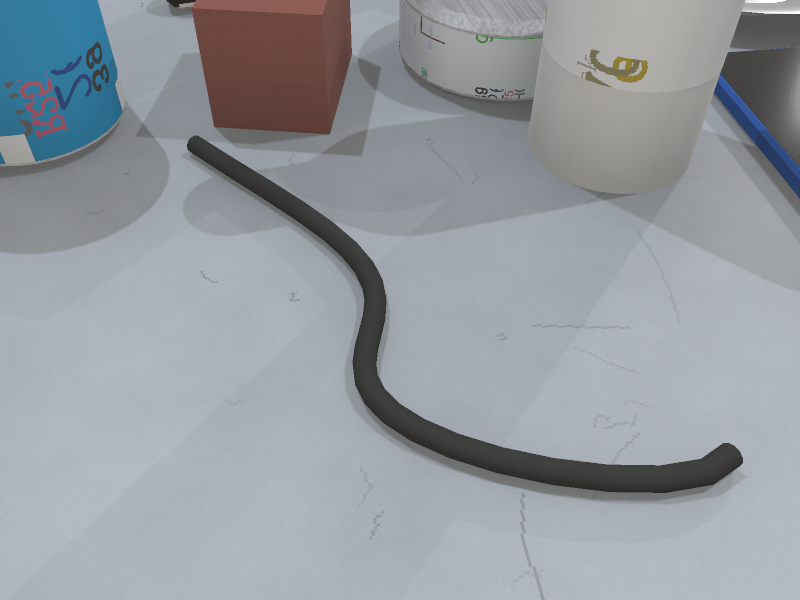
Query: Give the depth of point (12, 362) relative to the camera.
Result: roughly 0.216 meters
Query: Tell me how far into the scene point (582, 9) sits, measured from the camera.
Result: roughly 0.234 meters
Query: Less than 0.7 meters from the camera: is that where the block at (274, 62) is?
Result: yes
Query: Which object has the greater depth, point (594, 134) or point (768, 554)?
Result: point (594, 134)
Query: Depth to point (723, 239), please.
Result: roughly 0.254 meters
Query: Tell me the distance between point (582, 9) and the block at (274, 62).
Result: roughly 0.107 meters
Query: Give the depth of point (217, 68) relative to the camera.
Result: roughly 0.277 meters
